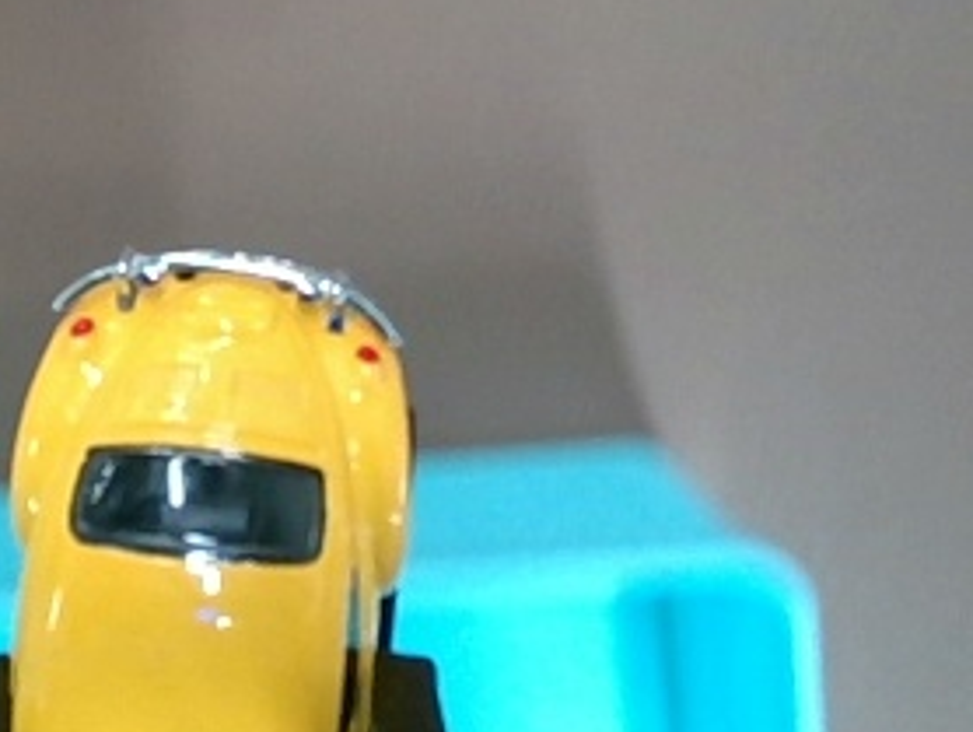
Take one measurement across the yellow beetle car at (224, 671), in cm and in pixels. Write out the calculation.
True size ≈ 4.0 cm
Endpoints: (14, 659), (367, 680)
Size in the image = sqrt((367 - 14)^2 + (680 - 659)^2) = 354 px
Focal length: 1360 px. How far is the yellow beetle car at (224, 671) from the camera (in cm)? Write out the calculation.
Distance from the camera = focal length * true size / size in the image = 1360 * 4.0 / 354 = 15.4 cm
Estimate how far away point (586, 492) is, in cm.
31.0
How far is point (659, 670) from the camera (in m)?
0.355
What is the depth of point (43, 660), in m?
0.151
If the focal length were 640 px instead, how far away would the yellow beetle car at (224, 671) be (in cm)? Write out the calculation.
Distance from the camera = focal length * true size / size in the image = 640 * 4.0 / 354 = 7.2 cm
